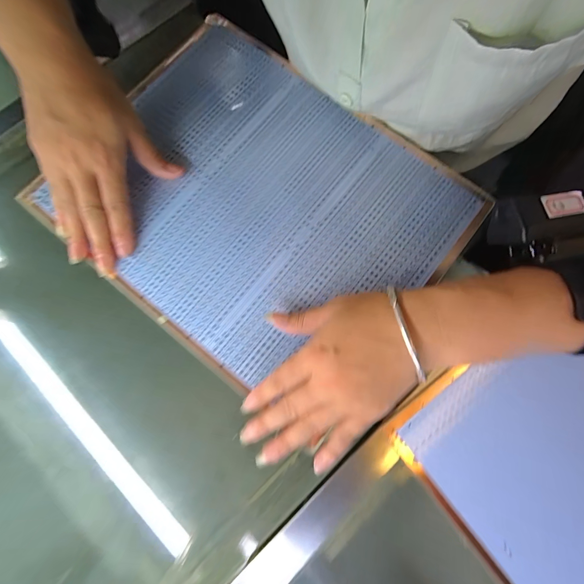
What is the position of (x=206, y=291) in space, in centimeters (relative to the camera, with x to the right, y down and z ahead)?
(-8.0, 0.0, 26.0)

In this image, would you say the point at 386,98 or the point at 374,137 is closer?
the point at 386,98

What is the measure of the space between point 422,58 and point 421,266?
6.10 inches

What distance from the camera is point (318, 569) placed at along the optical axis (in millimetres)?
211

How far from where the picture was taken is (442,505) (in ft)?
0.698

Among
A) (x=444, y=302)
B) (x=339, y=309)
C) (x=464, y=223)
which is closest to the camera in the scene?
(x=444, y=302)

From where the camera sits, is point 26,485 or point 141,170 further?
point 26,485

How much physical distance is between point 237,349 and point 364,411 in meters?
0.121

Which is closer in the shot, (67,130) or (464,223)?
(67,130)

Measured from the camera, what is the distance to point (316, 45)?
22.8cm

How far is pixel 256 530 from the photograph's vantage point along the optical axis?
0.716 feet

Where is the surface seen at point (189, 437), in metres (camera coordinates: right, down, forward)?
(-0.197, 0.281, 0.522)

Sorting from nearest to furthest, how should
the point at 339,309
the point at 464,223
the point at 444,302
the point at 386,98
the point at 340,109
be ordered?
the point at 444,302 < the point at 339,309 < the point at 386,98 < the point at 464,223 < the point at 340,109

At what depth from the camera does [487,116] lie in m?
0.207

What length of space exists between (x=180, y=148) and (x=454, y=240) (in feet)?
0.959

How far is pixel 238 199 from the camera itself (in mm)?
280

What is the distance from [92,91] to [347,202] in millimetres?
232

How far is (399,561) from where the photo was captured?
0.676 feet

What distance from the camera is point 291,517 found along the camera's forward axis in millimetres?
219

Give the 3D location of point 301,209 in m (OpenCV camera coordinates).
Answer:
(0.009, -0.082, 0.276)

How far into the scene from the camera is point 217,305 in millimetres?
257

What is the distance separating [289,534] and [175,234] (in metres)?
0.281

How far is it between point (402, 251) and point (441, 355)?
0.125m
